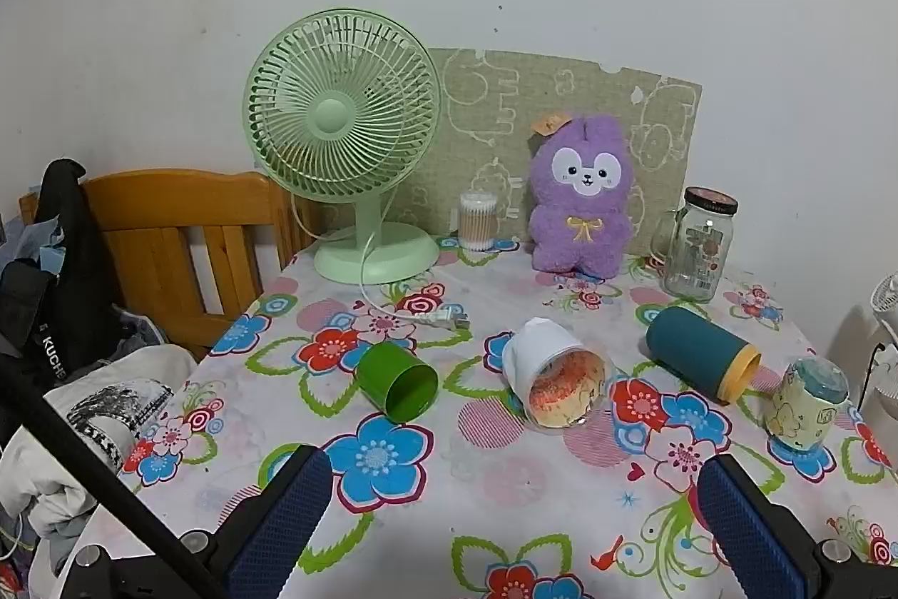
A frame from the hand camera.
Ignoring the half of the frame that the dark lid is in, which half remains to look at, right or left?
Left
If this photo were rotated 360 degrees, which side would the dark lid be on, right or left?
Right
